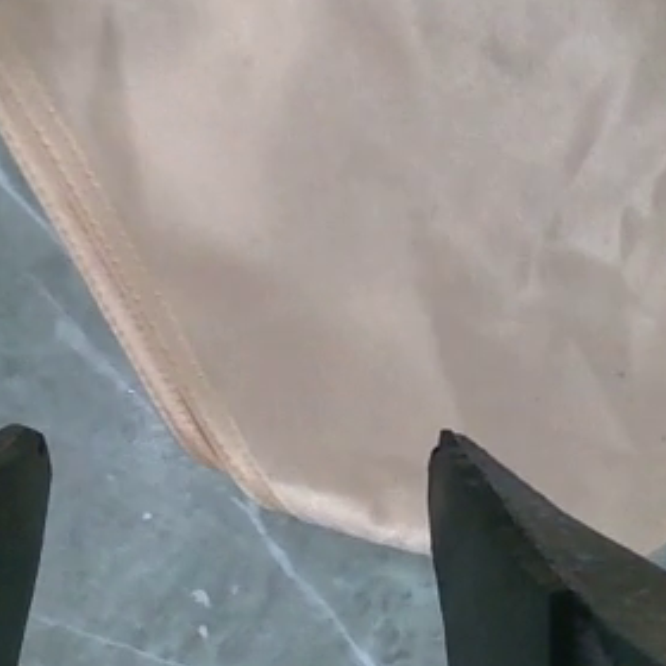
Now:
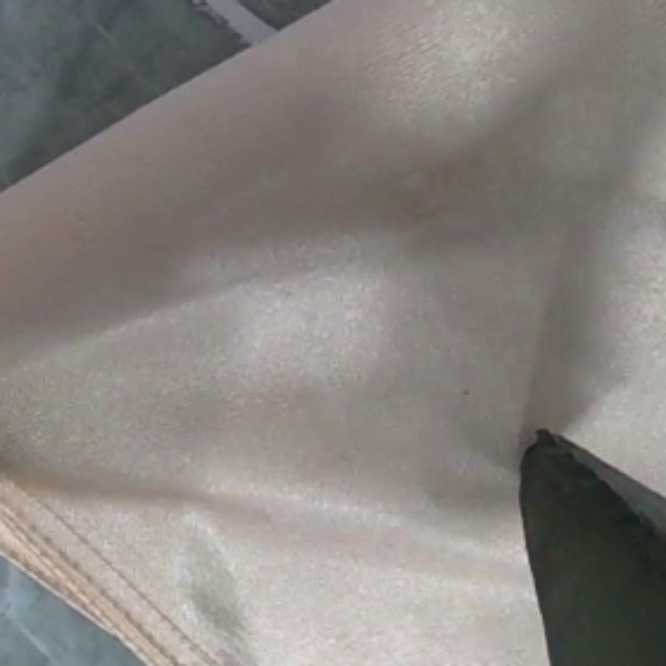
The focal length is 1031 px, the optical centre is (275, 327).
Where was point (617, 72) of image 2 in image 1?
out of view
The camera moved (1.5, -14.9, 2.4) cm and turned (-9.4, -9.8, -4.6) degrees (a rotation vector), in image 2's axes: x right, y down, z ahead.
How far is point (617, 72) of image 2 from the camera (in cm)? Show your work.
Match in image 1: out of view, so can't triangulate
Depth by eye: about 11.3 cm
